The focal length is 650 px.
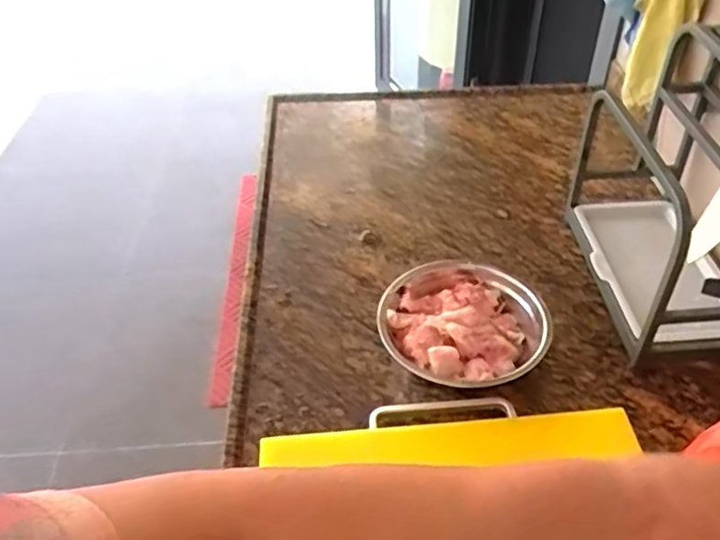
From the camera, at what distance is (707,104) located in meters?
0.81

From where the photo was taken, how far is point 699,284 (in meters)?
0.72

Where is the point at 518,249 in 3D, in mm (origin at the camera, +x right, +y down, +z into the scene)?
(227, -29, 914)

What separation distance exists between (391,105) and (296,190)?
54.5cm

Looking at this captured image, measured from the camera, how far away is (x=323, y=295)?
82.6 cm

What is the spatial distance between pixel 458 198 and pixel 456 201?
0.02 meters

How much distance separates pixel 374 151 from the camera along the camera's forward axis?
129.3cm

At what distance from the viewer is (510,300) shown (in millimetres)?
757

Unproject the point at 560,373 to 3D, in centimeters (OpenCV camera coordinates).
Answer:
(22.1, 11.4, 69.9)

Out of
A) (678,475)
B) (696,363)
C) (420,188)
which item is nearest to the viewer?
(678,475)

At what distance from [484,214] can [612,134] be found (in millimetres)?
380

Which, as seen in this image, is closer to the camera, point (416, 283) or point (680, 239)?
point (680, 239)

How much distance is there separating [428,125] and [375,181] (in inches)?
12.29

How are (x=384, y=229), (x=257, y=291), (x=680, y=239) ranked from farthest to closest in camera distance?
(x=384, y=229) → (x=257, y=291) → (x=680, y=239)

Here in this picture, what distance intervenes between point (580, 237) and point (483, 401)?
1.143ft

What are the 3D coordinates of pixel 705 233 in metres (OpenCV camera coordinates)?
(0.387, -0.041, 0.700)

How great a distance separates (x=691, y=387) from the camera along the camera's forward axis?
67.6 centimetres

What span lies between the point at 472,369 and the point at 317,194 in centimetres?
52.2

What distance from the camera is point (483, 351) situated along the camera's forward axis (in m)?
0.68

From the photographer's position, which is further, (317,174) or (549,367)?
(317,174)

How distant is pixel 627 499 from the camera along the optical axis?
34.5 cm

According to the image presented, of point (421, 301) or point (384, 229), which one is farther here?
point (384, 229)

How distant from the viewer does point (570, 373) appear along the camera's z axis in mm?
698
